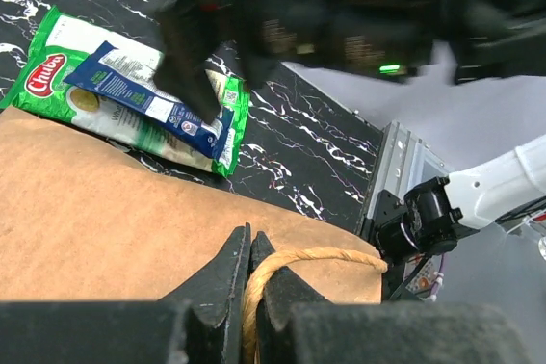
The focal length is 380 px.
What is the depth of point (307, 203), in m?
0.55
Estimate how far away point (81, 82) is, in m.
0.41
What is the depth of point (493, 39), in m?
0.19
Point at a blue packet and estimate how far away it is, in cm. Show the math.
Position in the image: (115, 73)
Opposite edges: (86, 59), (227, 133)
Size in pixels = √((227 − 86)² + (133 − 59)²) = 159 px
Physical size ≈ 19.2 cm
Depth = focal length × physical size ÷ size in pixels = 380 × 19.2 ÷ 159 = 45.9 cm
